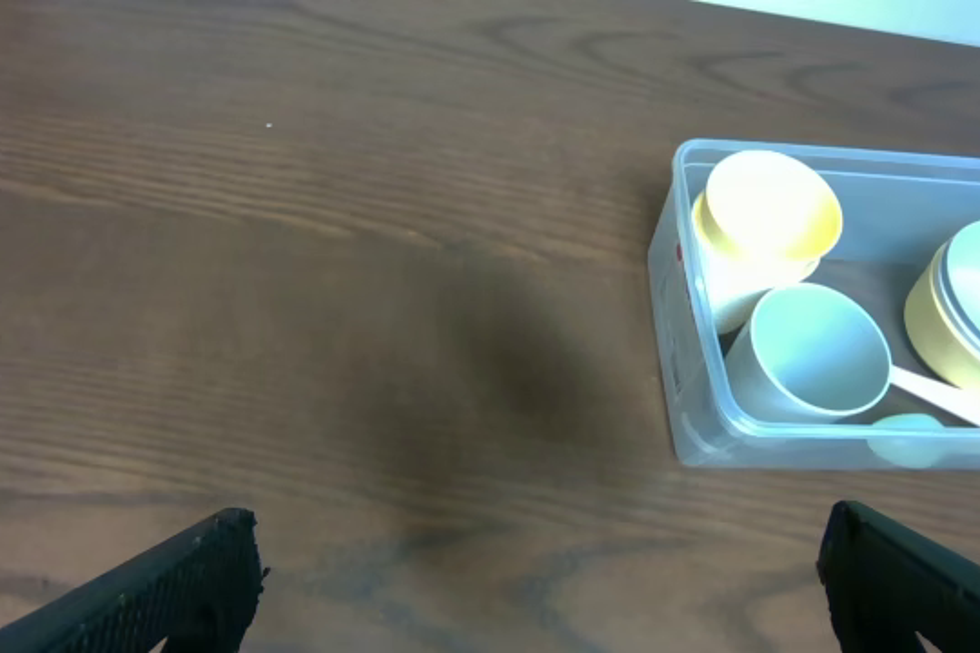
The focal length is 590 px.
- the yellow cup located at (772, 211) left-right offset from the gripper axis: Right by 13.3cm.
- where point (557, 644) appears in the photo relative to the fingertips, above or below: Below.
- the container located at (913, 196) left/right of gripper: Right.
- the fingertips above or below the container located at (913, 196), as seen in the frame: Below.
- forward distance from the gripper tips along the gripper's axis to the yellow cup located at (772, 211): 25.8cm.
